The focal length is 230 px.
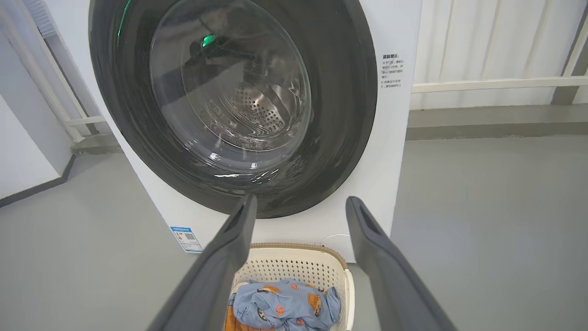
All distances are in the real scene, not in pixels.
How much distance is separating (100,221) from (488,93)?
1868mm

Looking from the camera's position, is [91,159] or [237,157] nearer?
[237,157]

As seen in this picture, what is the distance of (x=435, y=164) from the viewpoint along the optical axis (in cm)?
90.8

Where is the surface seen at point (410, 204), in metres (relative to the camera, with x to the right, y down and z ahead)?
(0.384, 0.125, 0.737)

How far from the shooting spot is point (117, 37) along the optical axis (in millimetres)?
339

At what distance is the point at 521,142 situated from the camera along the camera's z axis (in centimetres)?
96.5

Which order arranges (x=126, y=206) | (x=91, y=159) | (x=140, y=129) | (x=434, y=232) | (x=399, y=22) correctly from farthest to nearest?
(x=91, y=159) > (x=126, y=206) > (x=434, y=232) > (x=140, y=129) > (x=399, y=22)

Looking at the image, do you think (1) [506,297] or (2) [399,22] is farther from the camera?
(1) [506,297]

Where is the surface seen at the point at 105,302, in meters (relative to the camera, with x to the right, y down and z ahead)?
(-0.497, 0.363, 0.580)

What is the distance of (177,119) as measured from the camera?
44.8cm

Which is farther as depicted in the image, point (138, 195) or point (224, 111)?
point (138, 195)

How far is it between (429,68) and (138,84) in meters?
1.192

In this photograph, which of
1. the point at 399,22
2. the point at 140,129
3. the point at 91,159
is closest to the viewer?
the point at 399,22

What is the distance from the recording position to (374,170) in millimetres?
412

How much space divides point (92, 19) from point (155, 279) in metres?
0.620

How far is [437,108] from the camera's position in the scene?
1.213m

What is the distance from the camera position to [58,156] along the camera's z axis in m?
1.236

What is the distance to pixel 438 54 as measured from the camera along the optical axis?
1031mm

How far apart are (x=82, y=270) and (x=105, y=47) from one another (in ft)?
2.337

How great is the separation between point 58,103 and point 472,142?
2299 millimetres

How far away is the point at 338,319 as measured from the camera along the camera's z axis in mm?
455

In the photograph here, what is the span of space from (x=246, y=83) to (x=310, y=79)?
0.147 metres

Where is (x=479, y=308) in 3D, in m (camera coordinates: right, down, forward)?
(0.388, 0.295, 0.453)
